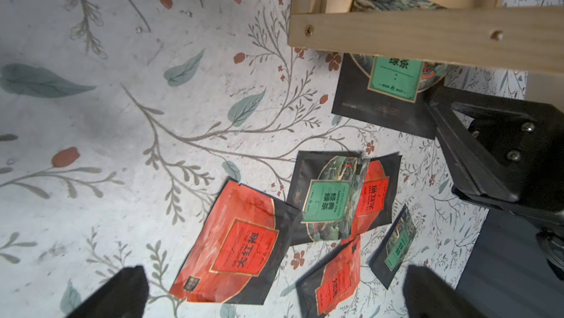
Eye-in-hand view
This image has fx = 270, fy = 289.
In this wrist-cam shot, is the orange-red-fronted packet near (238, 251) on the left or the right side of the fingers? left
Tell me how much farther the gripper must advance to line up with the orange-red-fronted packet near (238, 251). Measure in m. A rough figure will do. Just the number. 0.08
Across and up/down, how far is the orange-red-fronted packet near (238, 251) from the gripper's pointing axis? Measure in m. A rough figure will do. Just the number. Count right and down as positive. [-0.02, 0.08]
